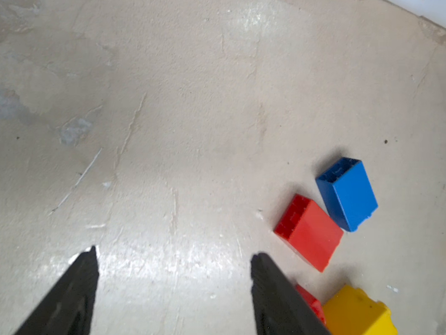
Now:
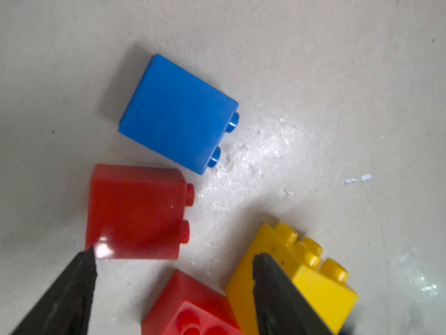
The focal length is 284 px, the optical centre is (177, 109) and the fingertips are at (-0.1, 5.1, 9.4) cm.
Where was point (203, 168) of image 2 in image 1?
[353, 229]
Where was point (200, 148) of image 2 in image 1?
[356, 218]
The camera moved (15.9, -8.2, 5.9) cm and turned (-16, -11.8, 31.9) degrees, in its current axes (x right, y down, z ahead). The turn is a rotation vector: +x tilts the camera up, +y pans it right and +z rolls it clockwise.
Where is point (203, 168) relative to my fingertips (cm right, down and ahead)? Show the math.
In image 1: (353, 229)
Lens distortion: small
Without the rotation = (353, 229) rotated by (16, 11.8, -31.9) degrees = (460, 18)
Parallax in x = 460 - 203 = 257 px
Pixels from centre = 460 - 177 = 283 px
Depth = (focal length * move right - pixels from centre * move ahead) / parallax = (284 * 15.9 - 283 * 5.9) / 257 = (4515.6 - 1669.7) / 257 = 2845.9 / 257 = 11.1 cm
Right of the camera = (x - centre x) * depth / focal length = (203 - 177) * 11.1 / 284 = 1.0 cm
Down from the camera = (y - centre y) * depth / focal length = (168 - 109) * 11.1 / 284 = 2.3 cm
Offset = (right, down, depth) - fingertips = (1.0, 2.3, 11.1) - (-0.1, 5.1, 9.4) = (1.1, -2.8, 1.7) cm
Would closing now pinch that exact spot? no
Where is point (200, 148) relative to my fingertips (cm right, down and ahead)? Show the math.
In image 1: (356, 218)
Lens distortion: small
Without the rotation = (356, 218) rotated by (16, 11.8, -31.9) degrees = (460, 5)
Parallax in x = 460 - 200 = 260 px
Pixels from centre = 460 - 177 = 283 px
Depth = (focal length * move right - pixels from centre * move ahead) / parallax = (284 * 15.9 - 283 * 5.9) / 260 = (4515.6 - 1669.7) / 260 = 2845.9 / 260 = 10.9 cm
Right of the camera = (x - centre x) * depth / focal length = (200 - 177) * 10.9 / 284 = 0.9 cm
Down from the camera = (y - centre y) * depth / focal length = (148 - 109) * 10.9 / 284 = 1.5 cm
Offset = (right, down, depth) - fingertips = (0.9, 1.5, 10.9) - (-0.1, 5.1, 9.4) = (1.0, -3.6, 1.5) cm
Would closing now pinch that exact spot? no
